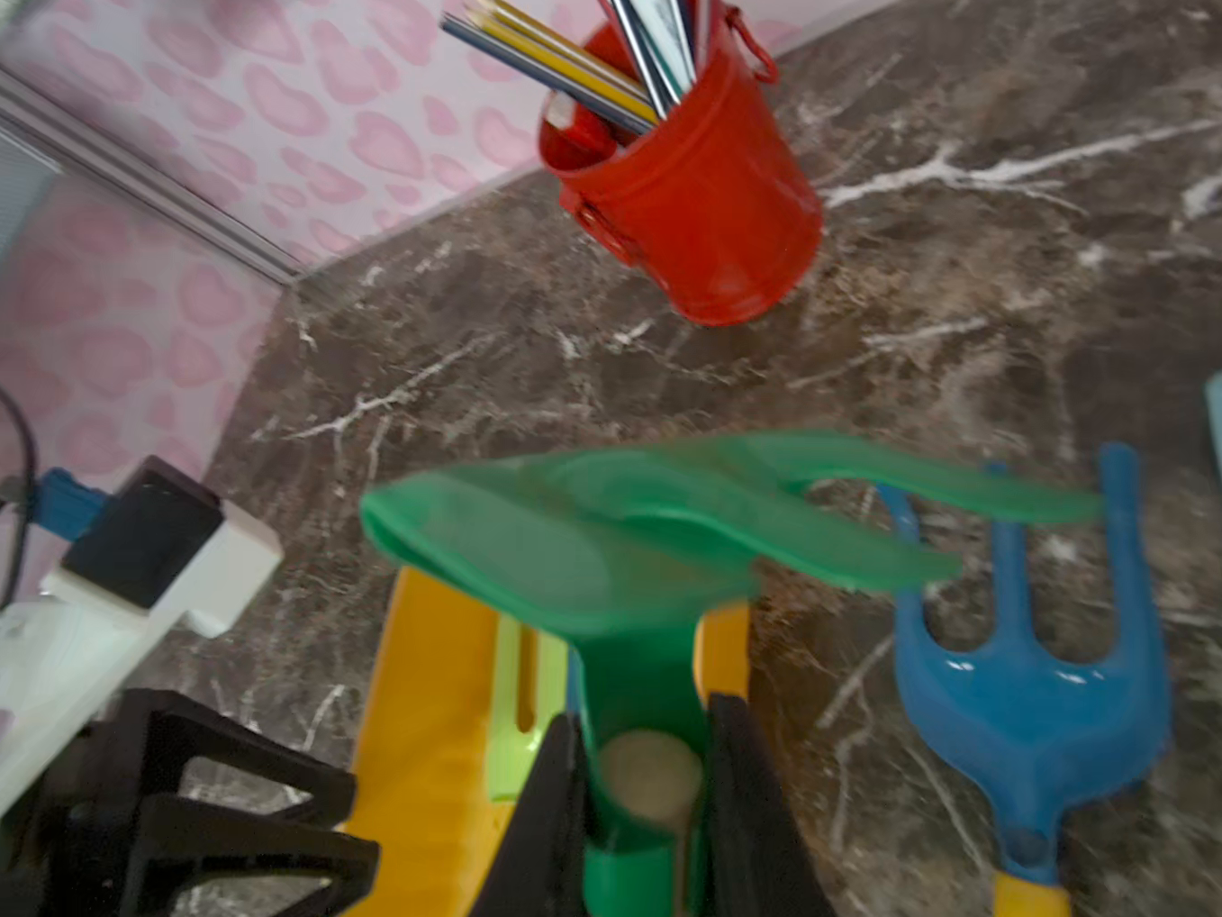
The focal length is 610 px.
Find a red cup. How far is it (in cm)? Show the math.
Position in the image: (700, 206)
Edge pixels: (606, 246), (781, 138)
Span in the image = sqrt((781 - 606)^2 + (246 - 138)^2) = 206 px
Physical span: about 8.9 cm
Distance from the camera = focal length * physical span / span in the image = 610 * 8.9 / 206 = 26.4 cm
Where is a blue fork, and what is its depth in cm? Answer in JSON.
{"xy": [1054, 731], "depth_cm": 17.5}
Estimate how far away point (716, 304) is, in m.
0.308
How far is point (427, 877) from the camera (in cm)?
25.9
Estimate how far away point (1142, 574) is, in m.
0.182
